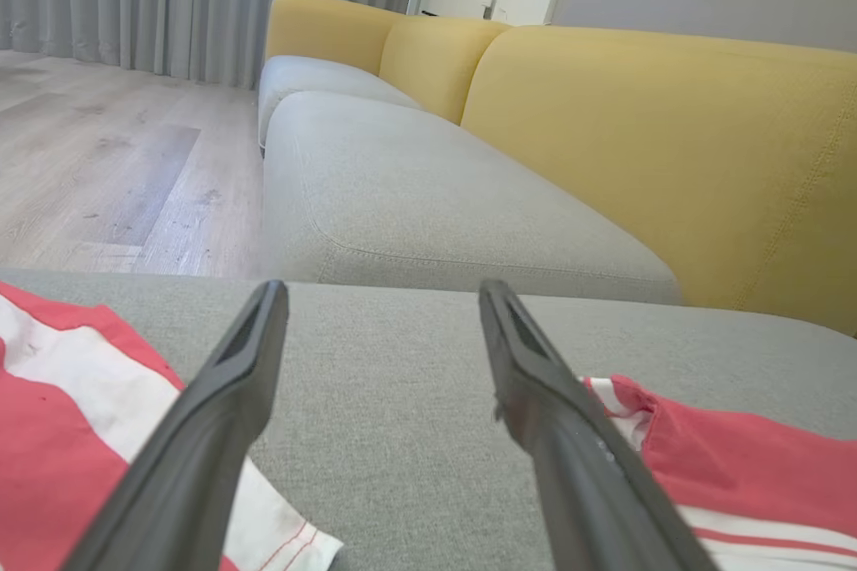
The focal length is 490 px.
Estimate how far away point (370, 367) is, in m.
0.277
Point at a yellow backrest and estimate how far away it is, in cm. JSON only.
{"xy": [764, 153], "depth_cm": 64.8}
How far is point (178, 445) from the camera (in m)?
0.067
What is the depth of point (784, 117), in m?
0.633
